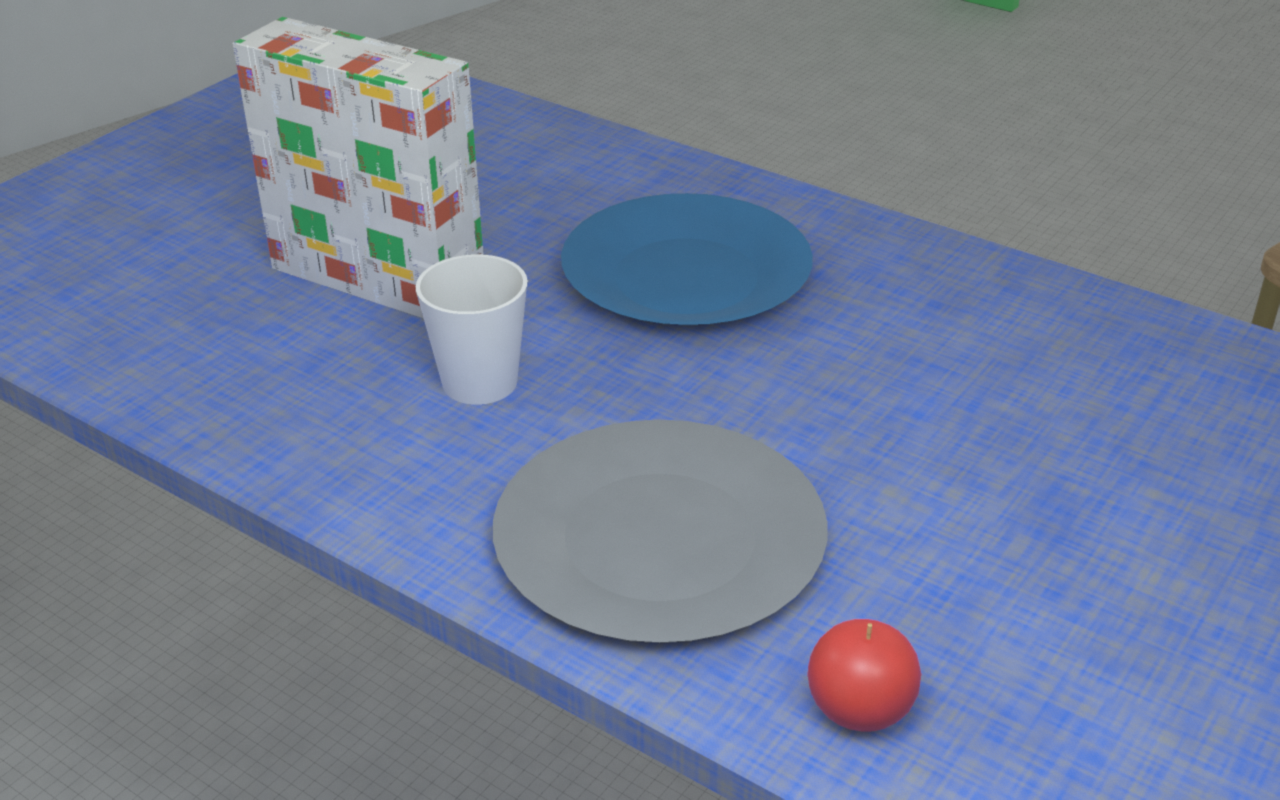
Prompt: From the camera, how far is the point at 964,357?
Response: Roughly 117.0 cm from the viewpoint.

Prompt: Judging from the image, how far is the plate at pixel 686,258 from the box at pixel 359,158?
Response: That's roughly 28.9 cm.

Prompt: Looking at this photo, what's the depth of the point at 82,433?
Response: The camera is 112.6 cm from the point at 82,433.

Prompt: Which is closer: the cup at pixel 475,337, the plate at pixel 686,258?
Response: the cup

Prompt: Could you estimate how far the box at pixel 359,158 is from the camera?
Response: Somewhere near 115.7 cm.

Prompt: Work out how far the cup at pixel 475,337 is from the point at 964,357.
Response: It's about 37.8 cm.

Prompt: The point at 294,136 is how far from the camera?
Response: It's roughly 118.0 cm from the lens.

